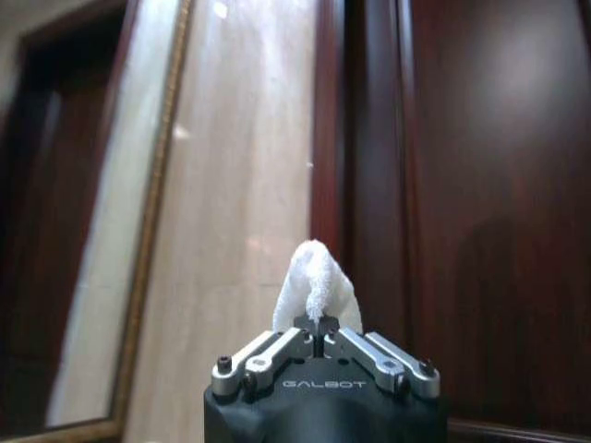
**Question:** Between point (x=558, y=405) and point (x=236, y=194), how far is it, in cm? Return JSON.
**Answer:** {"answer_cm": 72}

**Question:** Point (x=252, y=120) or point (x=507, y=423): which one is farther away from the camera? Return JSON.
**Answer:** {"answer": "point (x=252, y=120)"}

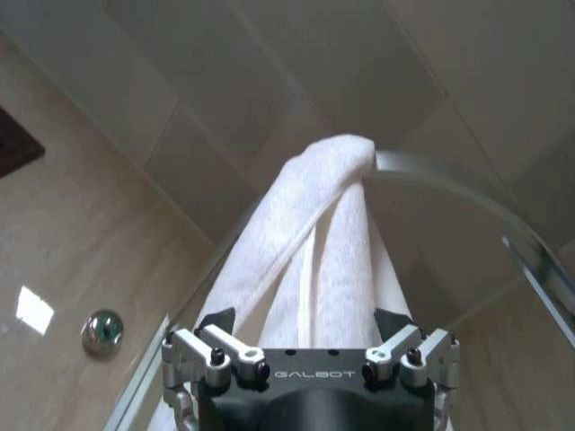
**Question:** Between point (x=210, y=239) and point (x=184, y=178), how far is it, in cm? Return JSON.
**Answer:** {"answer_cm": 20}

**Question:** Point (x=84, y=338) or point (x=184, y=178): which one is farther away from the camera? Return JSON.
**Answer:** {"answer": "point (x=184, y=178)"}

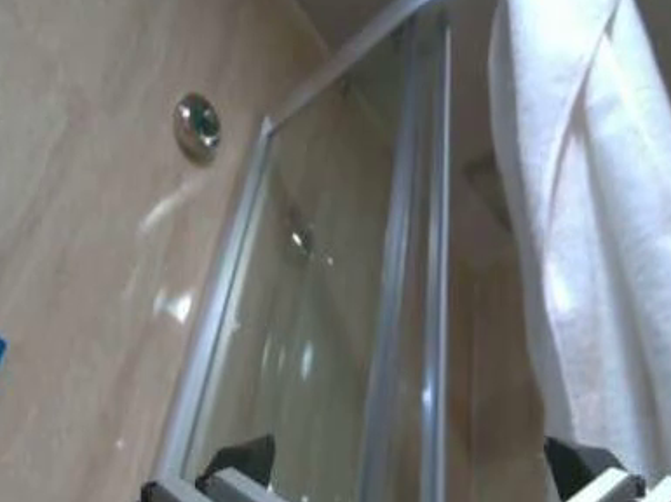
**Question:** Between point (x=569, y=157) and point (x=244, y=204), how far is it, in cm? Return JSON.
**Answer:** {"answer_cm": 66}

**Question:** Point (x=569, y=157) or point (x=244, y=204): which one is farther away from the camera? Return JSON.
**Answer:** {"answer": "point (x=244, y=204)"}

